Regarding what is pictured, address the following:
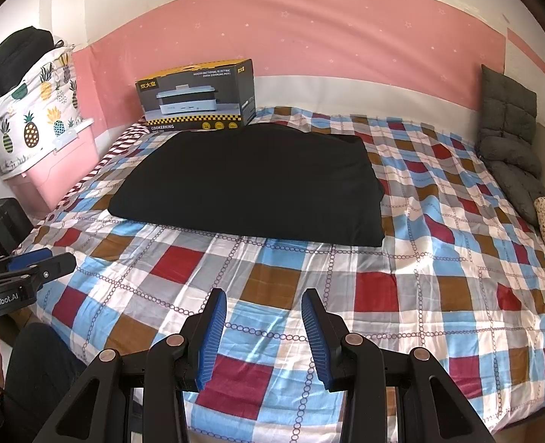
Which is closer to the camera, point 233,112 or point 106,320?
point 106,320

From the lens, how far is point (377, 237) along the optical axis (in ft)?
1.077

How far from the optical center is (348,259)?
352mm

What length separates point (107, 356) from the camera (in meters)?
0.056

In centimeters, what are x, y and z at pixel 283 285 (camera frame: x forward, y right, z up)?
(31.9, 1.5, -9.0)

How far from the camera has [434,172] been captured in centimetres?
57.5

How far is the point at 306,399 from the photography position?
0.196 m

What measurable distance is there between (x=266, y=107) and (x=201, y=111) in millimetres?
284

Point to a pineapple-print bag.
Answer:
(33, 123)

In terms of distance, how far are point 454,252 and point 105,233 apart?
699 millimetres

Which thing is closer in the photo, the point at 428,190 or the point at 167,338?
the point at 167,338

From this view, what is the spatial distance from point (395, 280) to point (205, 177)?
380 millimetres

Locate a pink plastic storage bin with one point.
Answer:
(63, 165)

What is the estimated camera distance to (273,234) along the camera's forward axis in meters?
0.375

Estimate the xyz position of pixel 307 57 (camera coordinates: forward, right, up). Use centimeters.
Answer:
(72.9, 13.9, 62.9)

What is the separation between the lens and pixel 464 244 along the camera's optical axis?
356 millimetres

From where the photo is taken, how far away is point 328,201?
366mm

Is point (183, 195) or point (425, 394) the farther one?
point (183, 195)

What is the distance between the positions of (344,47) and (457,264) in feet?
2.639
